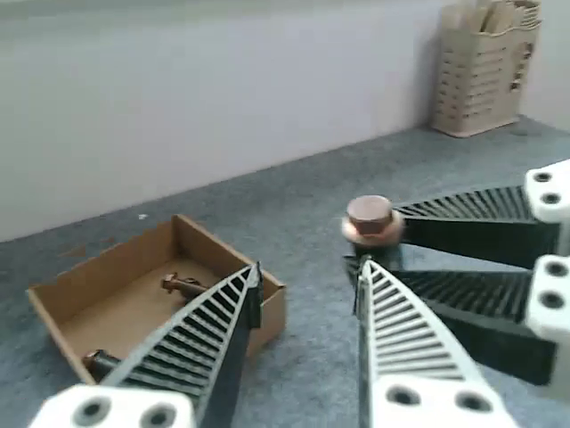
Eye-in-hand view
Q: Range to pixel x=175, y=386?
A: 81 mm
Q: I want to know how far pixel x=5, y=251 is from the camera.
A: 447 mm
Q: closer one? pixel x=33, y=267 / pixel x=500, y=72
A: pixel x=33, y=267
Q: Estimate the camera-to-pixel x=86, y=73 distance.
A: 425 mm
